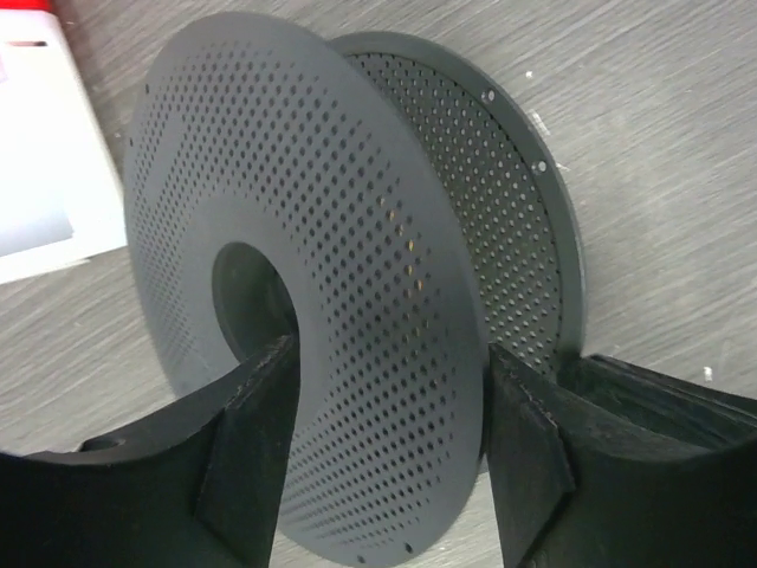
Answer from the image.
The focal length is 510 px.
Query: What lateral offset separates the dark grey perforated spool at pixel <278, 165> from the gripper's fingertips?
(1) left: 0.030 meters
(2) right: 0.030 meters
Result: 1
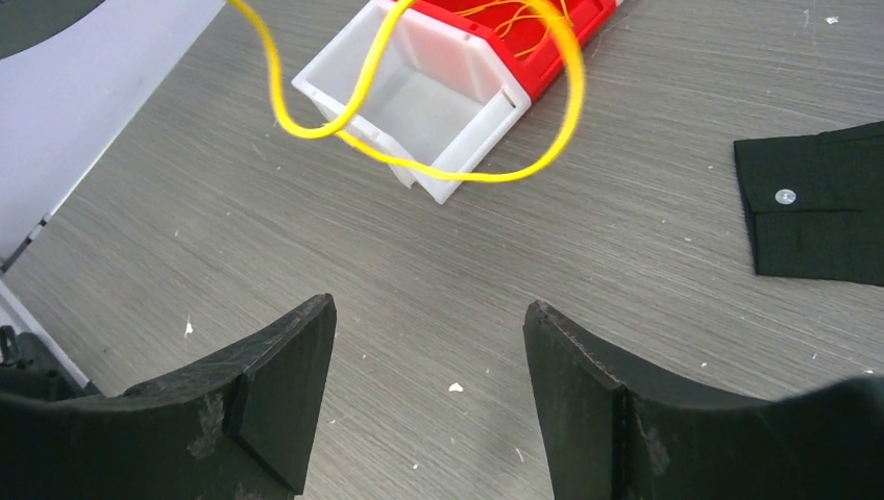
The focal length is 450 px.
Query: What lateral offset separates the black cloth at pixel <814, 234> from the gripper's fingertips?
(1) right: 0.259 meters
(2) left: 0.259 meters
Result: 1
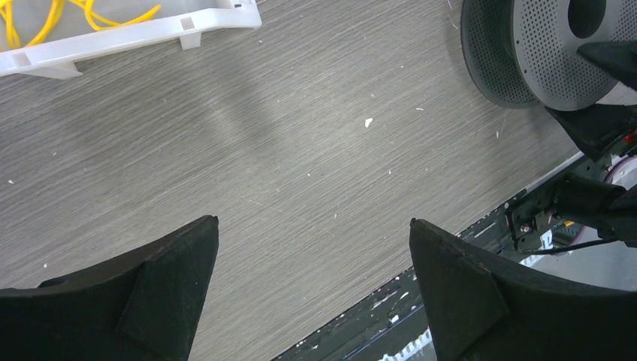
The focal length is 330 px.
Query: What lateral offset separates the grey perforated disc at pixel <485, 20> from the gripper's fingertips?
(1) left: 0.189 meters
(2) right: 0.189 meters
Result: 2
